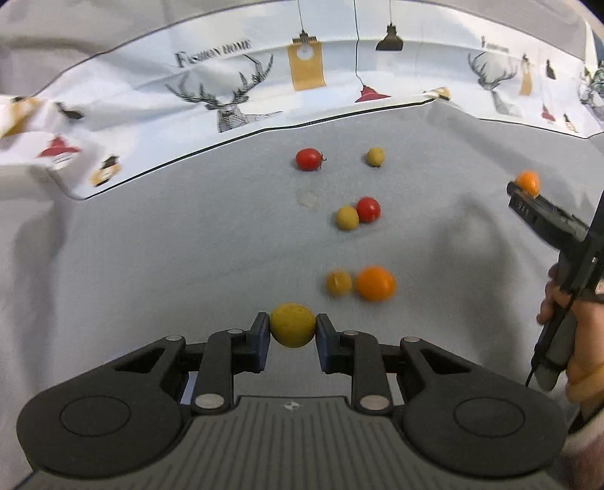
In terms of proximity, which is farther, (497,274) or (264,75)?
(264,75)

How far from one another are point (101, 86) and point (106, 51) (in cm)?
6.3

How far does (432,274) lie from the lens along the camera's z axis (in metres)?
0.290

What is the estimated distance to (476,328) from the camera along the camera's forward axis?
0.255 m

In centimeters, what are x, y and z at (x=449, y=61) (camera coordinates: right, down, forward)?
(32.8, -40.3, 42.3)

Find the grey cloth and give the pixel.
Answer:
(151, 264)

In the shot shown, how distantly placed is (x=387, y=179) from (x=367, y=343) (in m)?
0.308

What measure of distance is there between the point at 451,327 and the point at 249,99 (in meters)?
0.465

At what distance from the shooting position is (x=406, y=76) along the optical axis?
17.90 inches

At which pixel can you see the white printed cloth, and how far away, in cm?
(233,87), 42.1 cm

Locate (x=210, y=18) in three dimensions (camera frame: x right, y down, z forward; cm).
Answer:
(-13.1, -36.8, 31.3)

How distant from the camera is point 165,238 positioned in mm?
322

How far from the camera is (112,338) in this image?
25.6cm

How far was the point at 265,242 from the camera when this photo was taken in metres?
0.317

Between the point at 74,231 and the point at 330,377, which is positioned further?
the point at 74,231

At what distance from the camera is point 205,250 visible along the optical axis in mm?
314

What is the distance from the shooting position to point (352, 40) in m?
0.388

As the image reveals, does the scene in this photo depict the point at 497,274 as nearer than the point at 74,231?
Yes

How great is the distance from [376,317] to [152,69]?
48.8cm
